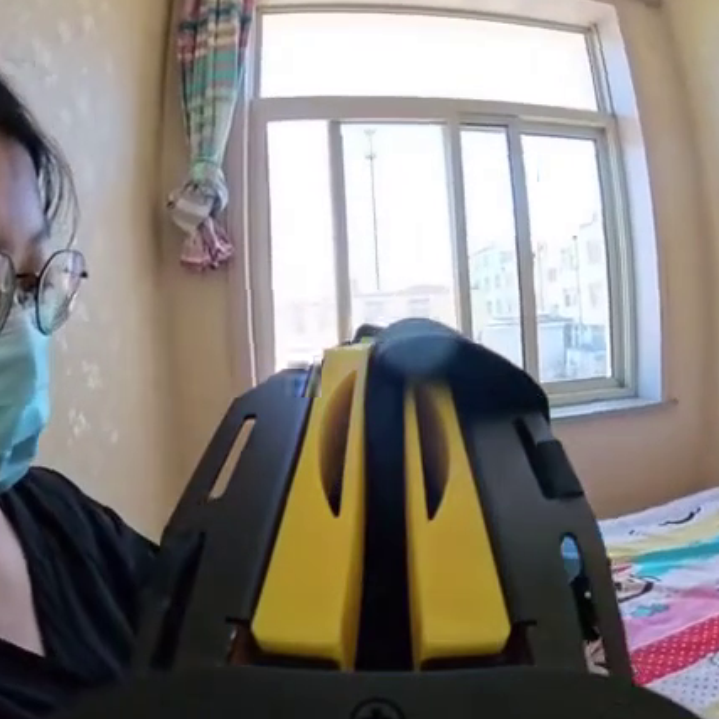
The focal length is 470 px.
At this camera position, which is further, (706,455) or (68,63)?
(706,455)

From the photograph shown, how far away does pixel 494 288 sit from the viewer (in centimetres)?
209.6

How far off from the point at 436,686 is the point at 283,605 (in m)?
0.025

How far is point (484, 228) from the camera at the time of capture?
6.832 feet

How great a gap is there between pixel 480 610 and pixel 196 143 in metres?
1.919

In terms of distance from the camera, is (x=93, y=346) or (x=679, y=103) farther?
(x=679, y=103)

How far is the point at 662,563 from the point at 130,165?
2.136 m

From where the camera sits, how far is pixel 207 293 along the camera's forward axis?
1831 mm

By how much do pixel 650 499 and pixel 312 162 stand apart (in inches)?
87.61

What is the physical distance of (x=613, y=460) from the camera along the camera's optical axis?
1.923 meters

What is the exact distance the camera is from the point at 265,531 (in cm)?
7.3

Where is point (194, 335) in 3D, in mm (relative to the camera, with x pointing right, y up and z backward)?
(-664, 94, -1837)

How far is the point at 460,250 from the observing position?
206.7 centimetres

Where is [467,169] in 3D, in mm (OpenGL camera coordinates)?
(498, 885, -2064)

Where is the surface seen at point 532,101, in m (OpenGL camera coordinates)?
(0.850, 1.274, -2.043)

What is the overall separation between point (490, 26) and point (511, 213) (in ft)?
3.320

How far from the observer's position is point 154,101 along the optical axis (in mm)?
1611

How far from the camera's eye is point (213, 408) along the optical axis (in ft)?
6.046

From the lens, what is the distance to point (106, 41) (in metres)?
1.155

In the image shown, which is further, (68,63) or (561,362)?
(561,362)

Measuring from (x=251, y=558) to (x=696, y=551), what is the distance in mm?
1608
